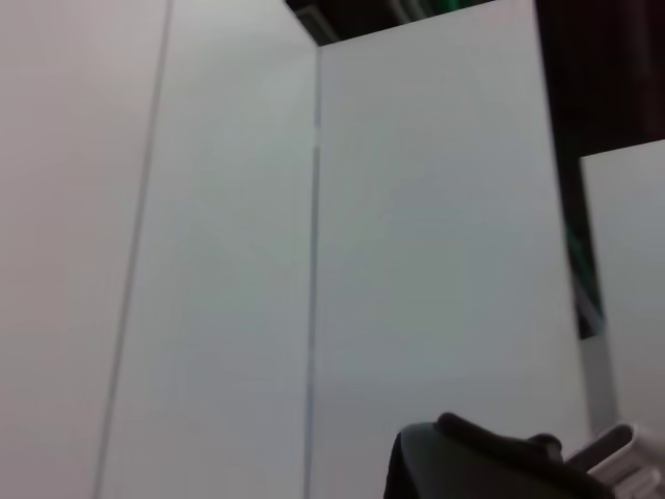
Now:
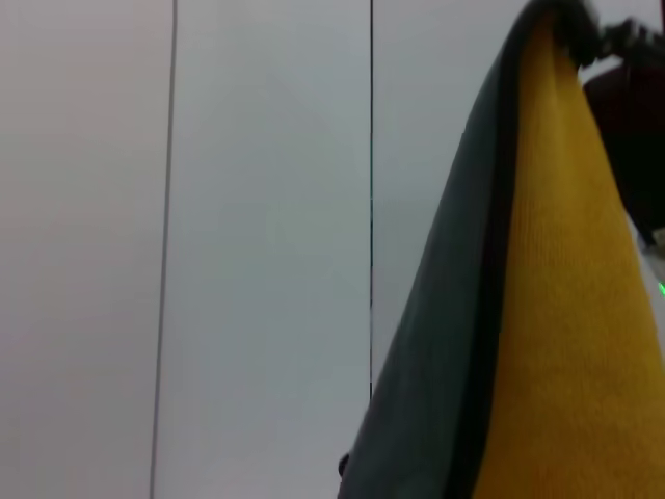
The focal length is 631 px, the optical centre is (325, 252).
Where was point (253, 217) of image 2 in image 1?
[183, 418]
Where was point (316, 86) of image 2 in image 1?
[250, 289]
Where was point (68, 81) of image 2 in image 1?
[17, 302]
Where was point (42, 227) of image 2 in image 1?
out of view
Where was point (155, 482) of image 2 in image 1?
out of view
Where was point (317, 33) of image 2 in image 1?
[252, 242]
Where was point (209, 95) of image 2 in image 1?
[149, 304]
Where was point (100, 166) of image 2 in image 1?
[38, 379]
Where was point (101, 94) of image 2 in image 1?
[47, 311]
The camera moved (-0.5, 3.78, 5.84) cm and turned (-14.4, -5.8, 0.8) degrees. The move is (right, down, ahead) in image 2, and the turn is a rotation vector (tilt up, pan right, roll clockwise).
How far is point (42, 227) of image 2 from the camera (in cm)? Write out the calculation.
In image 1: out of view, so can't triangulate
Depth by eye ≈ 46.5 cm
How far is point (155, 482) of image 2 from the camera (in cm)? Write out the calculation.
In image 1: out of view, so can't triangulate
Depth by eye ≈ 56.0 cm
